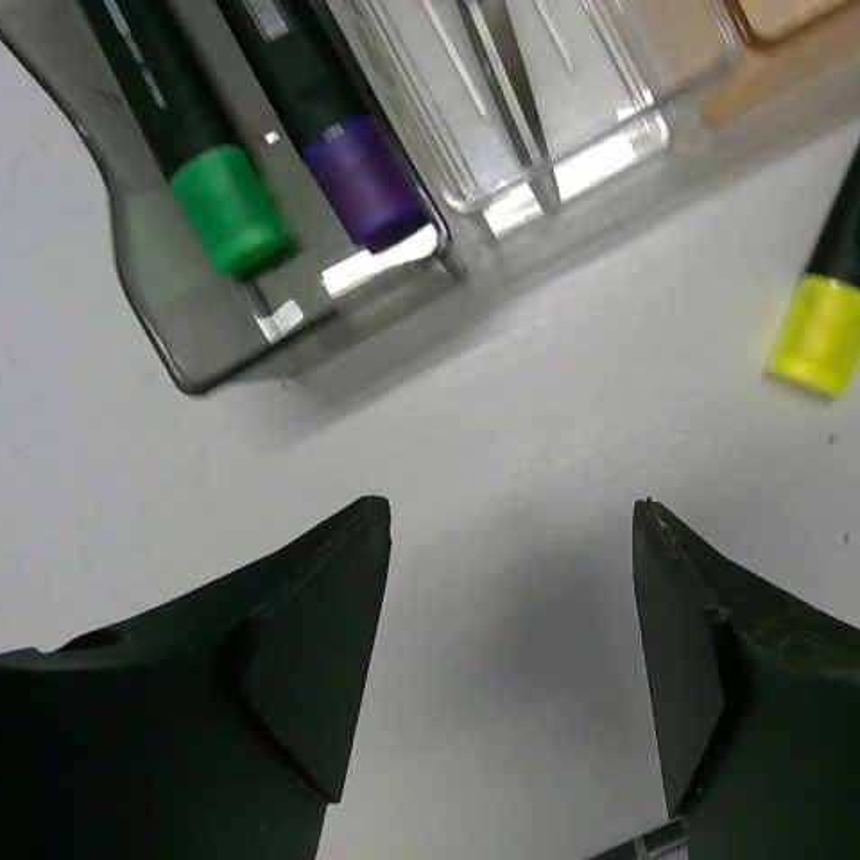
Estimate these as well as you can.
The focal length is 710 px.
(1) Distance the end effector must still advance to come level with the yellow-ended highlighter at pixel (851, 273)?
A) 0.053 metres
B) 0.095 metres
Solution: B) 0.095 metres
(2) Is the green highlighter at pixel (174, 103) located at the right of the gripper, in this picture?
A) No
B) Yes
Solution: A) No
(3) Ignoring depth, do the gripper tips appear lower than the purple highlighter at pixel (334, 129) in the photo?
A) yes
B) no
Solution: A) yes
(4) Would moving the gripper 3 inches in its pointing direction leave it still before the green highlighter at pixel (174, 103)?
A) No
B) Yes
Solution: B) Yes
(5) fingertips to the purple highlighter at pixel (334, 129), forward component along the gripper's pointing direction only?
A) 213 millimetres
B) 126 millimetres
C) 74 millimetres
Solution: B) 126 millimetres
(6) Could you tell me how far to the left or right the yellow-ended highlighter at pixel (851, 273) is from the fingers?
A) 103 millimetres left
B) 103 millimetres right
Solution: B) 103 millimetres right
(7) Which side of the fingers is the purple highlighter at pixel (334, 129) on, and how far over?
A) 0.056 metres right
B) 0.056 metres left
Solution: B) 0.056 metres left
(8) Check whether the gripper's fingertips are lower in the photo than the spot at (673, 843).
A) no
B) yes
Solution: A) no
